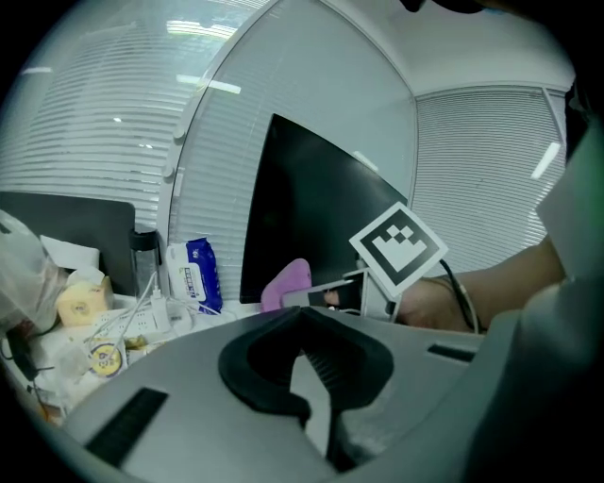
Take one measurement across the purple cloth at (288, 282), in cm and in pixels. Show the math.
Physical size ≈ 8.8 cm
Edge pixels: (262, 302), (308, 268)
Size in the image = √((308 − 262)² + (302 − 268)²) = 57 px
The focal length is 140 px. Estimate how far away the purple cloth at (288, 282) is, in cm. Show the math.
Depth = focal length × physical size ÷ size in the image = 140 × 8.8 ÷ 57 = 21.6 cm
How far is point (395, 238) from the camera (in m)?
0.109
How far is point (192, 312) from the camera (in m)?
0.278
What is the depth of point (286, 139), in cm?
23.4
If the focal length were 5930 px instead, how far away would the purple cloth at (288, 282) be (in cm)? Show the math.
Depth = focal length × physical size ÷ size in the image = 5930 × 8.8 ÷ 57 = 915.5 cm
